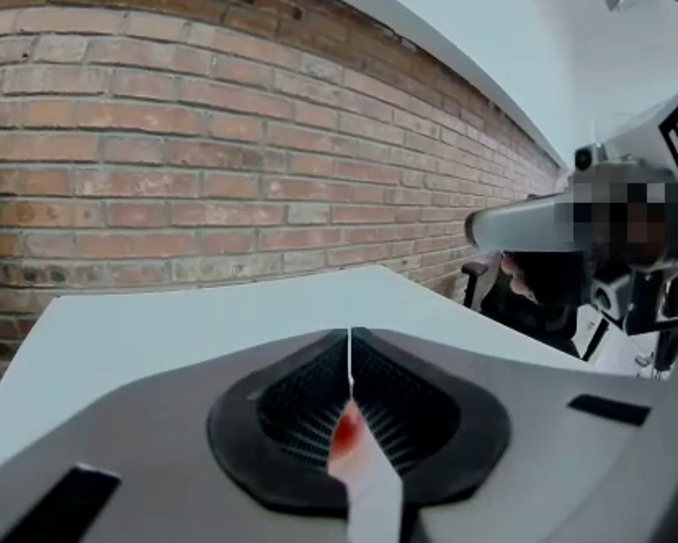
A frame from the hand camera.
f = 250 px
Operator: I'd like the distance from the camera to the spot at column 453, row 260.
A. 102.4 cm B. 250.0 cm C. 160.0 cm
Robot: A. 102.4 cm
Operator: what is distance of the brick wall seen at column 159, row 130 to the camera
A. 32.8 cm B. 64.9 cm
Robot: A. 32.8 cm
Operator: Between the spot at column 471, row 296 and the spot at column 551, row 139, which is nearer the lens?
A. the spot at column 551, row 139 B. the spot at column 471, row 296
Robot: B. the spot at column 471, row 296
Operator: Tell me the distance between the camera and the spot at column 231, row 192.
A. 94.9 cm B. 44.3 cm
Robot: B. 44.3 cm
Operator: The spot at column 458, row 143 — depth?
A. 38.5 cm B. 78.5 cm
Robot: B. 78.5 cm
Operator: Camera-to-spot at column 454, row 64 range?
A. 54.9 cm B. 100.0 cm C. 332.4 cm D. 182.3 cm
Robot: A. 54.9 cm
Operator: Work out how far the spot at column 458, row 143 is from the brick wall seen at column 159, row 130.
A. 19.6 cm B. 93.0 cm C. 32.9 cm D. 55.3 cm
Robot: B. 93.0 cm
